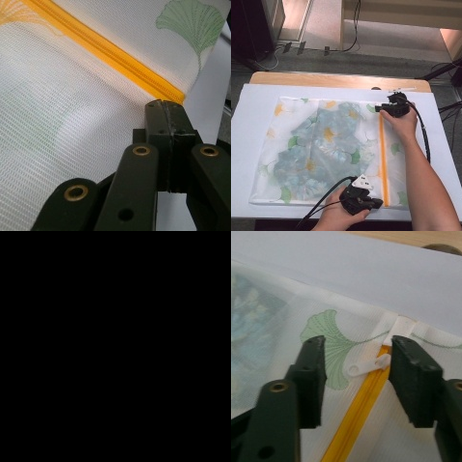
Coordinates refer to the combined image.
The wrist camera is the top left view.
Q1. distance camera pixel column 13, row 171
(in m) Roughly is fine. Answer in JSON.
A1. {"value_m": 0.08}

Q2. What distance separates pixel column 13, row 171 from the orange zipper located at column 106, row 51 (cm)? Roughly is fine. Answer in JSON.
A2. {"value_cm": 7}

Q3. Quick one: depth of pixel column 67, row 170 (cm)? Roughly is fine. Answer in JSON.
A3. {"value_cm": 9}

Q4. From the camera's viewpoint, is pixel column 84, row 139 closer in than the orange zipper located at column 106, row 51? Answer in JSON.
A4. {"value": true}

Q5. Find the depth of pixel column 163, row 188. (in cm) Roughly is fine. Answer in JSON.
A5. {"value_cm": 8}

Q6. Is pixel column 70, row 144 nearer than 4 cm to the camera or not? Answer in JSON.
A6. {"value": false}

